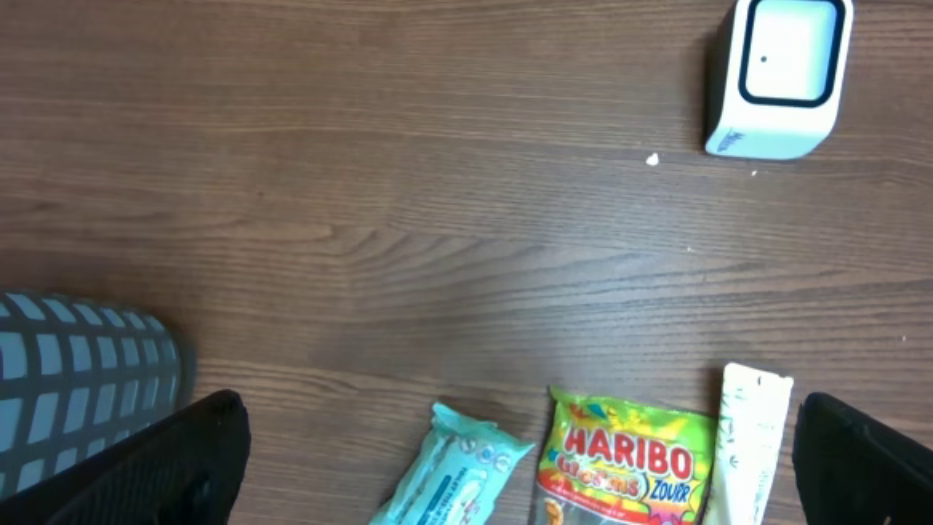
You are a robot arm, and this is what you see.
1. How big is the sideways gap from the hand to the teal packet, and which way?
0.05 meters to the left
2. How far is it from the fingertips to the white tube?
roughly 0.37 meters
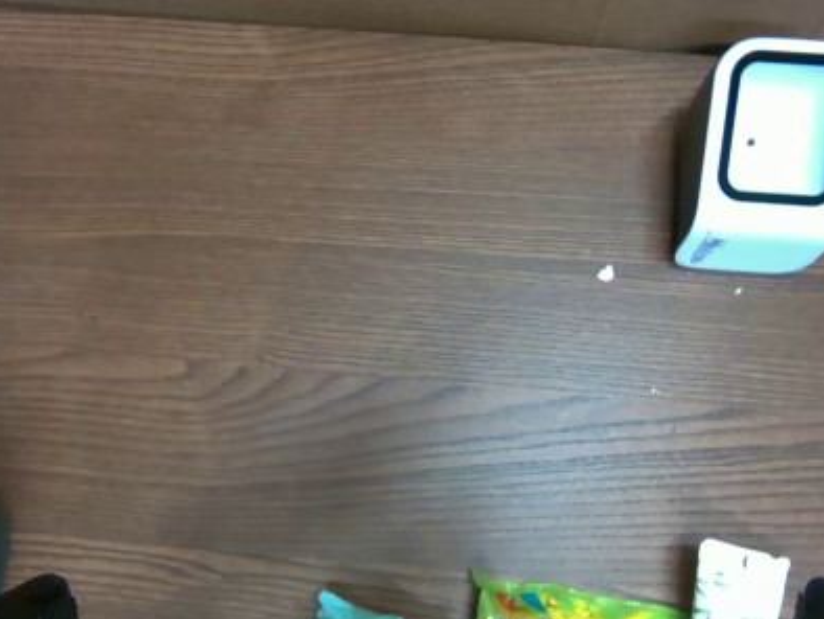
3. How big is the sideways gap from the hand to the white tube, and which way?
0.19 meters to the right
